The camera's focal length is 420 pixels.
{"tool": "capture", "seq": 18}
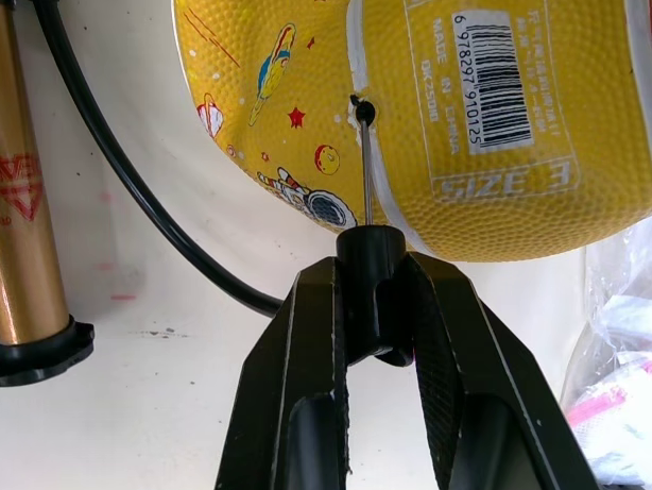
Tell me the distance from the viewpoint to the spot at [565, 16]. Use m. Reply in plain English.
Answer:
Maybe 0.091 m.
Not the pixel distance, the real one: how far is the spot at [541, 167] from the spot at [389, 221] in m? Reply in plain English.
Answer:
roughly 0.041 m
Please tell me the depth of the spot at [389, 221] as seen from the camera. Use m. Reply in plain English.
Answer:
I'd say 0.118 m.
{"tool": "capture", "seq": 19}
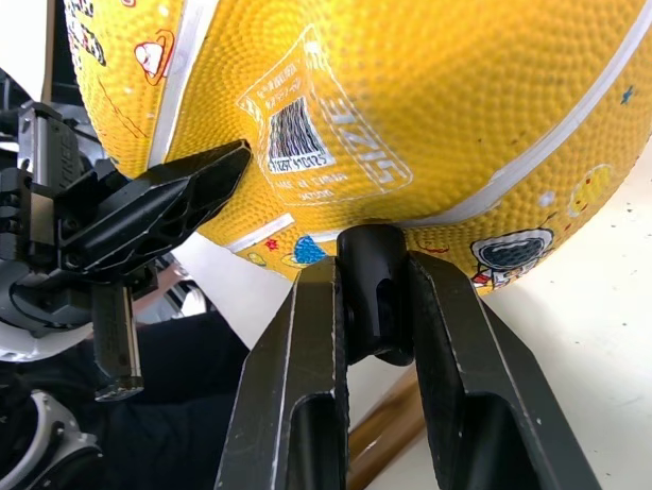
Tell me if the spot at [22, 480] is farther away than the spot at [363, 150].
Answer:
yes
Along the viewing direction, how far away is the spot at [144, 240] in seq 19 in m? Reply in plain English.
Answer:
Roughly 0.137 m.
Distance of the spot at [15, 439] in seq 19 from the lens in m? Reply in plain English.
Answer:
0.264 m from the camera.
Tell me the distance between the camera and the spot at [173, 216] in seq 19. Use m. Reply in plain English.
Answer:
The camera is 0.131 m from the spot at [173, 216] in seq 19.
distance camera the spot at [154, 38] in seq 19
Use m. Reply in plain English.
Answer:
The camera is 0.085 m from the spot at [154, 38] in seq 19.
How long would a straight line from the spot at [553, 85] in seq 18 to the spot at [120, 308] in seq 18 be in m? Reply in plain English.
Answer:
Just about 0.204 m.
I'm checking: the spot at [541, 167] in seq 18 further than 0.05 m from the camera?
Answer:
yes
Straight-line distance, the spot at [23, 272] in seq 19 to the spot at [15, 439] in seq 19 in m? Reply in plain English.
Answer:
My estimate is 0.193 m.
